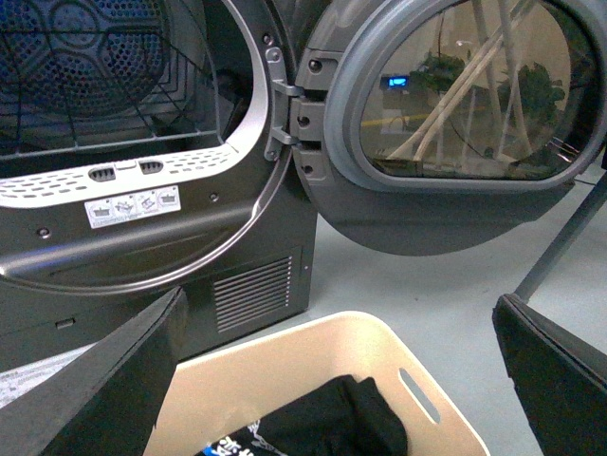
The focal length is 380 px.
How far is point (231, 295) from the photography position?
2.113 feet

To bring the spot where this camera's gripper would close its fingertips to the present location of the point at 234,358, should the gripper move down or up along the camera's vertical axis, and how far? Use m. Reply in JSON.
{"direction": "down", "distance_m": 0.121}

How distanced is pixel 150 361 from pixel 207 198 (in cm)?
48.8

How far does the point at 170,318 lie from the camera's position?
88 millimetres

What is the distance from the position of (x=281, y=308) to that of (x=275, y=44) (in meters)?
0.456

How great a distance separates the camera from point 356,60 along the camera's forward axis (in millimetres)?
431

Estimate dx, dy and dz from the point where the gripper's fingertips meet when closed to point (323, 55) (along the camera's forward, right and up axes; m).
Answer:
(0.339, 0.014, 0.226)

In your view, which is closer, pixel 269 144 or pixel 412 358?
pixel 412 358

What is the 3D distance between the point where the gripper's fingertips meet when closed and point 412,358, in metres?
0.331

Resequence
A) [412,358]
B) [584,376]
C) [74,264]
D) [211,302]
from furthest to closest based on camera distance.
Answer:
[211,302] → [74,264] → [412,358] → [584,376]

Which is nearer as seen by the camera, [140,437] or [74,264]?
[140,437]

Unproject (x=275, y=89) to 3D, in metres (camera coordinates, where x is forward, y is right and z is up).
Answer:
(0.498, -0.037, 0.189)

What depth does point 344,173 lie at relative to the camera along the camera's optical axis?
50.9 cm

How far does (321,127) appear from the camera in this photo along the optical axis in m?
0.484

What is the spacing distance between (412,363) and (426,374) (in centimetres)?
2.0

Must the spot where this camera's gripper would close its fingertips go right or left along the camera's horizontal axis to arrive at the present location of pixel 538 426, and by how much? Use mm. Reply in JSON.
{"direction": "right", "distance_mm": 43}

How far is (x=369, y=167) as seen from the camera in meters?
0.496

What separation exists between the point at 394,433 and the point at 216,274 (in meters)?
0.346

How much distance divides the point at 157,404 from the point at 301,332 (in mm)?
369

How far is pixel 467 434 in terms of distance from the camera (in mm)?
338

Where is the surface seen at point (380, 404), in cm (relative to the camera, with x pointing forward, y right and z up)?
(43.9, 9.0, -19.9)

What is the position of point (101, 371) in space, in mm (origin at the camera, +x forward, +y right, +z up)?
(68, -37, -25)

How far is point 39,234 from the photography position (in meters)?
0.462

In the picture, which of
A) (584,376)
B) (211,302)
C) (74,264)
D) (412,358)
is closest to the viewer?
(584,376)

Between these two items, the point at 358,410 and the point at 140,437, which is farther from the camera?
the point at 358,410

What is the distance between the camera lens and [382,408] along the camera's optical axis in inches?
17.12
